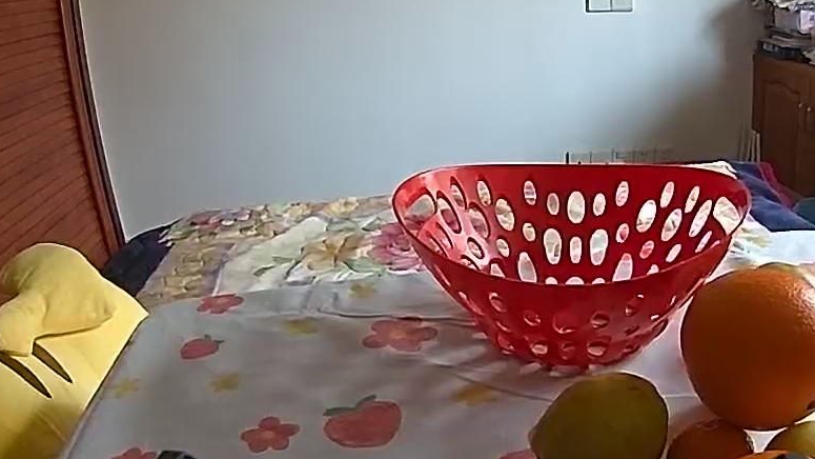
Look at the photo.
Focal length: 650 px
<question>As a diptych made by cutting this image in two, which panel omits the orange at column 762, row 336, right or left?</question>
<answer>Left</answer>
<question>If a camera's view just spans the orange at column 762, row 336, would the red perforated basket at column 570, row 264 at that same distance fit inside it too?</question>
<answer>No</answer>
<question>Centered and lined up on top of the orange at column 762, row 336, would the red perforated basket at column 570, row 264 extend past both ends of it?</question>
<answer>Yes</answer>
